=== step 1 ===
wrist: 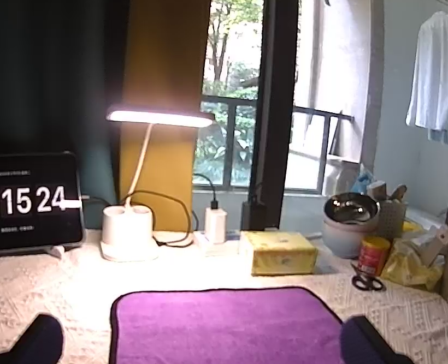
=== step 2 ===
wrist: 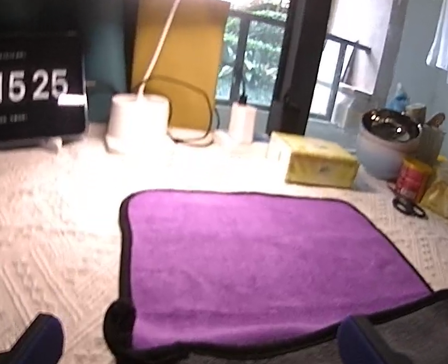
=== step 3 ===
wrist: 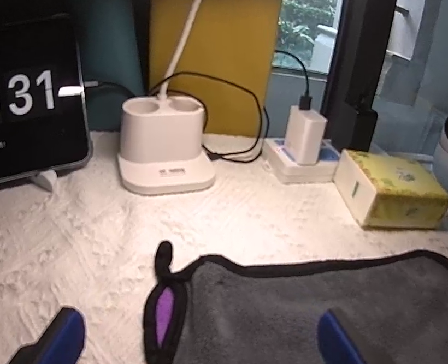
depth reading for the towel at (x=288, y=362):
19 centimetres
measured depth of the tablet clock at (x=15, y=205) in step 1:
51 centimetres
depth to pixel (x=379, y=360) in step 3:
8 centimetres
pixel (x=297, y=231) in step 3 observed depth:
32 centimetres
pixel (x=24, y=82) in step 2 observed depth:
42 centimetres
